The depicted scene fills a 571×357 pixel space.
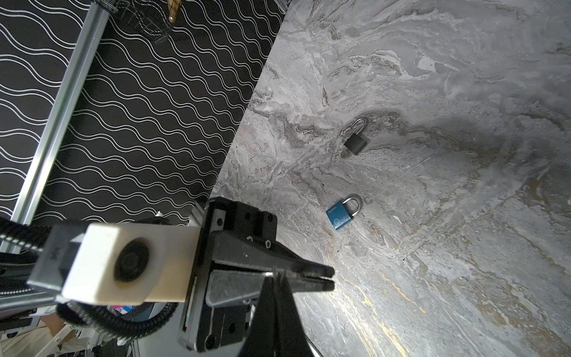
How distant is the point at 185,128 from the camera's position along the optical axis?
622 mm

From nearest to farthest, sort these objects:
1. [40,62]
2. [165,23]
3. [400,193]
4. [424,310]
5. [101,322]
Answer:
[101,322]
[424,310]
[400,193]
[40,62]
[165,23]

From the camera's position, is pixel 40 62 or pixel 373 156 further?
pixel 40 62

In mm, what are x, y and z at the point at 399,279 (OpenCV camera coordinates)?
(178, 142, 285)

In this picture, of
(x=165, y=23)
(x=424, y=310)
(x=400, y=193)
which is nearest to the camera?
(x=424, y=310)

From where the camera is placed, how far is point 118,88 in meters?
0.491

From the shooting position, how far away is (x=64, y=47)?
410mm

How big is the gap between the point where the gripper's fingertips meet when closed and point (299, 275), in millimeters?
28

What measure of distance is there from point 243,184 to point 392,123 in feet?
1.269

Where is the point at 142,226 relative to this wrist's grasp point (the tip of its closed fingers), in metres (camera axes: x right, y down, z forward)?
(-0.069, -0.025, 0.011)

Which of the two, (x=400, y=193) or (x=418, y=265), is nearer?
(x=418, y=265)

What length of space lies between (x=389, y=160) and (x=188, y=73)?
569 millimetres

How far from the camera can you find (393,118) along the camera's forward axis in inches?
13.62

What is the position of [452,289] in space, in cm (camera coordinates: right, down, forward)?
(22.0, 13.5, 24.8)

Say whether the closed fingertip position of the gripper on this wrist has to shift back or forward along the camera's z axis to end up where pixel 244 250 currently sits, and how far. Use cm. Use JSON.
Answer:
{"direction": "forward", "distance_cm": 4.0}

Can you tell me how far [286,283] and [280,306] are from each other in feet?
0.045

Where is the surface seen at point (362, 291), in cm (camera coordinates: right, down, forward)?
(13.6, 17.2, 31.1)

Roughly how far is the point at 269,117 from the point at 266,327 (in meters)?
0.545

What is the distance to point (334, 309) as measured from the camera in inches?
13.05

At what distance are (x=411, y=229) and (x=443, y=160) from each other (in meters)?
0.104

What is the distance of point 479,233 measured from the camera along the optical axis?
245 millimetres

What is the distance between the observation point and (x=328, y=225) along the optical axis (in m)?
0.375

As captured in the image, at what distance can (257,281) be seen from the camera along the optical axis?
0.125 metres

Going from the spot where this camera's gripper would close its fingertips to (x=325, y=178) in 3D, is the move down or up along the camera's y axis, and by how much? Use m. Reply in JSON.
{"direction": "up", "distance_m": 0.041}

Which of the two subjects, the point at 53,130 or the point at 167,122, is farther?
the point at 167,122

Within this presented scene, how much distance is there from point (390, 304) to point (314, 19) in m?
0.633

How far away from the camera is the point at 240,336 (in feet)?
0.519
